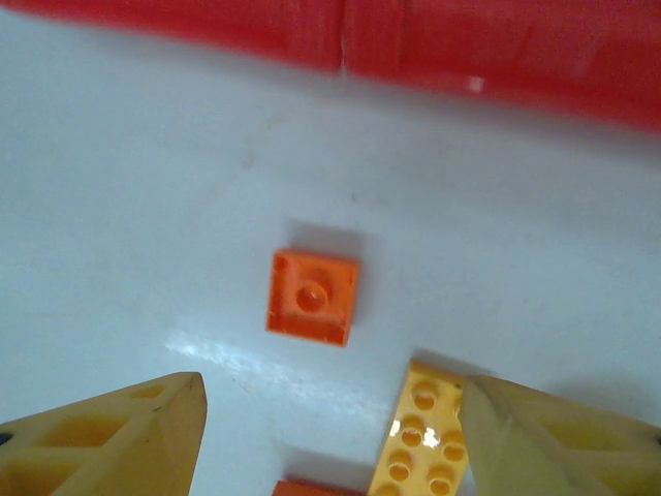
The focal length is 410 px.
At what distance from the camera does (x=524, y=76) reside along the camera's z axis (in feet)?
0.339

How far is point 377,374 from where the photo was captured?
163mm

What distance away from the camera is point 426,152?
0.145 m

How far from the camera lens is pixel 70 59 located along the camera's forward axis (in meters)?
0.164

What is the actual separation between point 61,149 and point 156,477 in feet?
0.512

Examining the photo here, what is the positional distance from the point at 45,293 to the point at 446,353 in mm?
181

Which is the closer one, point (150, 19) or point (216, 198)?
point (150, 19)

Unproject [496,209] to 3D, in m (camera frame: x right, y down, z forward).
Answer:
(0.059, -0.014, 0.143)

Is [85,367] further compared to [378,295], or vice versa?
[85,367]

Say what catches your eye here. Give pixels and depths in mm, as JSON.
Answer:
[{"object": "yellow studded brick", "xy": [426, 439], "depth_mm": 154}]

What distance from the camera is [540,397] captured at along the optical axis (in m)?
0.079

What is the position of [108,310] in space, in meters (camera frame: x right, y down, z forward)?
(-0.099, 0.028, 0.182)

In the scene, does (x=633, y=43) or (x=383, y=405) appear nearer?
(x=633, y=43)

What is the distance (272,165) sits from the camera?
0.156 metres

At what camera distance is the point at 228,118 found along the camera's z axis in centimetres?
15.6

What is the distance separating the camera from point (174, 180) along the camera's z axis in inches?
6.50

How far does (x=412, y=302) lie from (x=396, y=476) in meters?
0.070

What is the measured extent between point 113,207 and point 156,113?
0.045 meters
